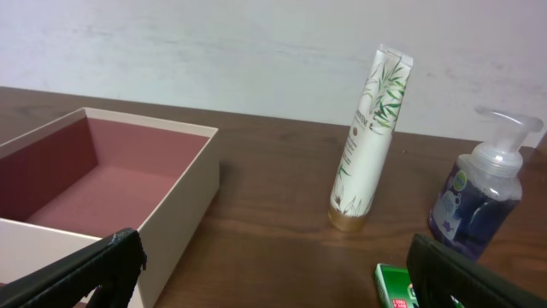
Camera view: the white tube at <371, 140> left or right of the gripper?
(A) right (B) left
(A) right
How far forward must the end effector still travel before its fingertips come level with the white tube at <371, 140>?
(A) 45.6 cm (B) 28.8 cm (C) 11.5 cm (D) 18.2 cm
(D) 18.2 cm
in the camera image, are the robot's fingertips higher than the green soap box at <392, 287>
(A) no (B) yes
(B) yes
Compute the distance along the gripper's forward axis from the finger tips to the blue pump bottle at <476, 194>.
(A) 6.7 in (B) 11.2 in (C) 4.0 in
(A) 6.7 in
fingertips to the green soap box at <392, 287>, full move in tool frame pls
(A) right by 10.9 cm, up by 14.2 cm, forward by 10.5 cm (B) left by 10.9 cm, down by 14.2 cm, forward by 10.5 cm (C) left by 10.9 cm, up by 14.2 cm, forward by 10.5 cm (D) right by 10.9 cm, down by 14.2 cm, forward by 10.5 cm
(D) right by 10.9 cm, down by 14.2 cm, forward by 10.5 cm
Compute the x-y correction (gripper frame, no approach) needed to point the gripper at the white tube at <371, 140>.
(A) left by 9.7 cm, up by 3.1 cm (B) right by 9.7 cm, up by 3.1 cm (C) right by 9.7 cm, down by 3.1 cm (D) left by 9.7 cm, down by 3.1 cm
(C) right by 9.7 cm, down by 3.1 cm
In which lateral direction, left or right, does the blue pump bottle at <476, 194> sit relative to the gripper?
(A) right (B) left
(A) right
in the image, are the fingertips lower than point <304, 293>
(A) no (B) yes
(A) no
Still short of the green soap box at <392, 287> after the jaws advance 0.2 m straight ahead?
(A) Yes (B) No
(B) No
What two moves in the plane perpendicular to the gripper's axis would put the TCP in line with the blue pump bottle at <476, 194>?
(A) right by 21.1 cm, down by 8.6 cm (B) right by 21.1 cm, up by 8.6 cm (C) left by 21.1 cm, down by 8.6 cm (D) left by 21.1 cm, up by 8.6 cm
(A) right by 21.1 cm, down by 8.6 cm
